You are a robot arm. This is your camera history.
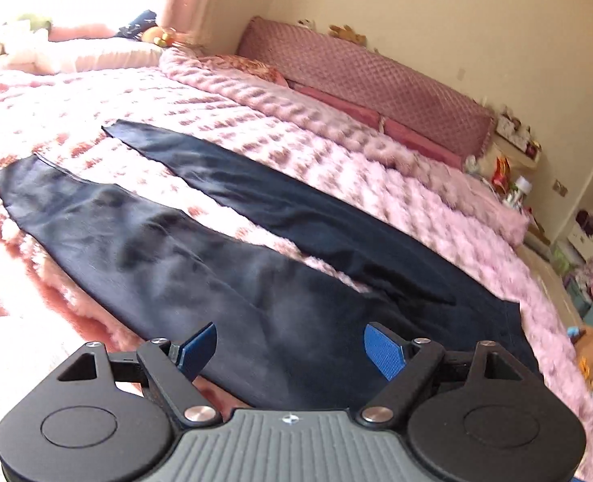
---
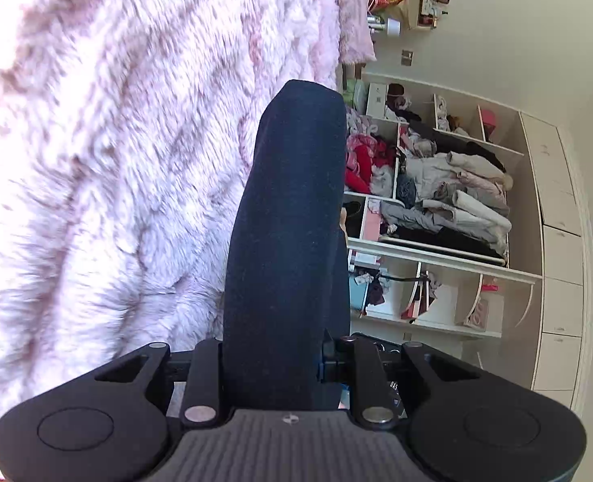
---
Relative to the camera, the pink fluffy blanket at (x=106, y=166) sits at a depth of 4.7 in.
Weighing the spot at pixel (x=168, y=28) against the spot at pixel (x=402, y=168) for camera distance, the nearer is the spot at pixel (x=168, y=28).
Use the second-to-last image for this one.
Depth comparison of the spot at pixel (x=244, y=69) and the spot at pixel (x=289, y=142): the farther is the spot at pixel (x=244, y=69).
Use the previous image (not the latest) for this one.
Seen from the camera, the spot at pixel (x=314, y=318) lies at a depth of 12.3 in.
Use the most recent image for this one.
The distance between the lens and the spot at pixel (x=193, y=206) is 7.8 in.
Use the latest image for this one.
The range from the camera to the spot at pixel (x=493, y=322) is 82.9 in.
